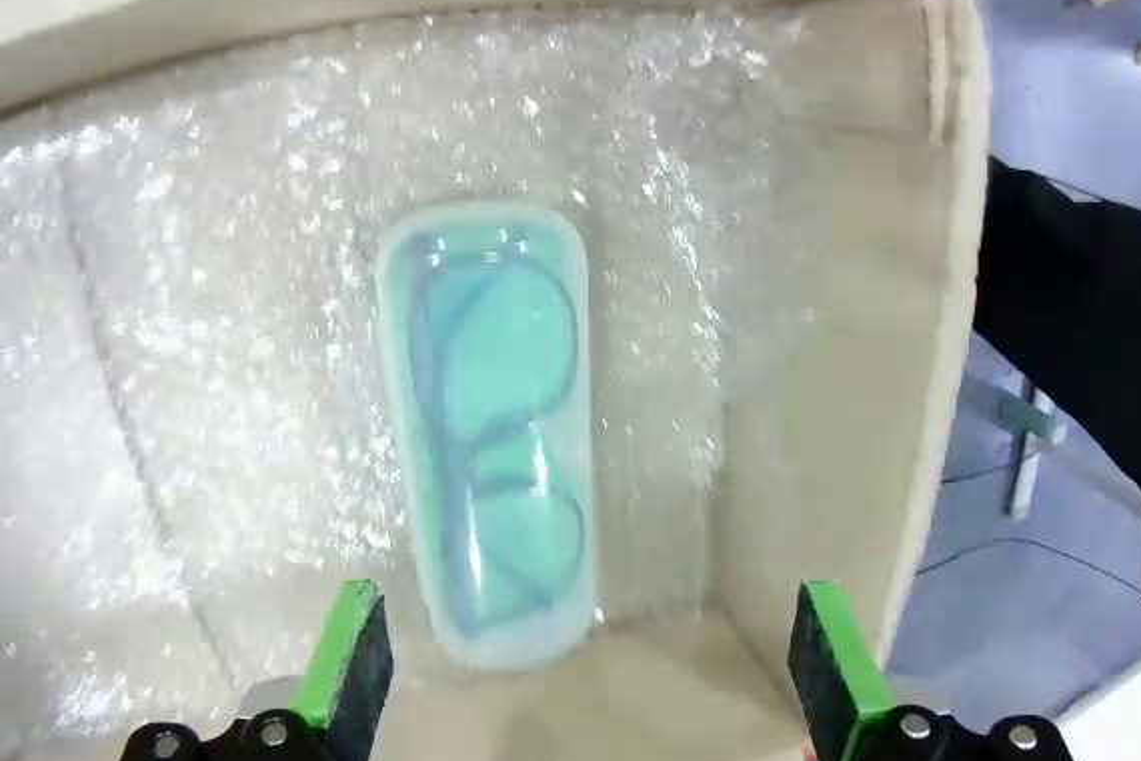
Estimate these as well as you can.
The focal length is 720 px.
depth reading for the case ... 21.1cm.
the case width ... 5.9cm.
